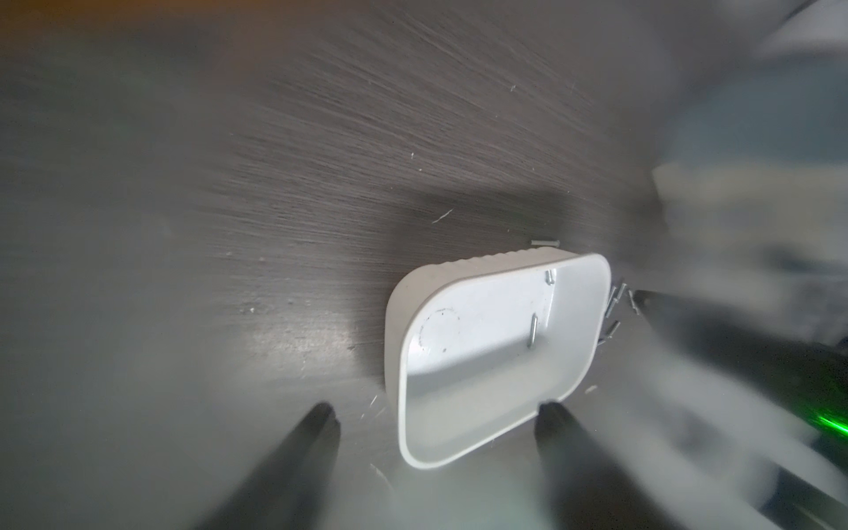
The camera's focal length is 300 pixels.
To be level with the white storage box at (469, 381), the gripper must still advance 0.167 m.
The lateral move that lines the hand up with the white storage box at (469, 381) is 0.045 m right.
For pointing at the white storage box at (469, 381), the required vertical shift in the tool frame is down.
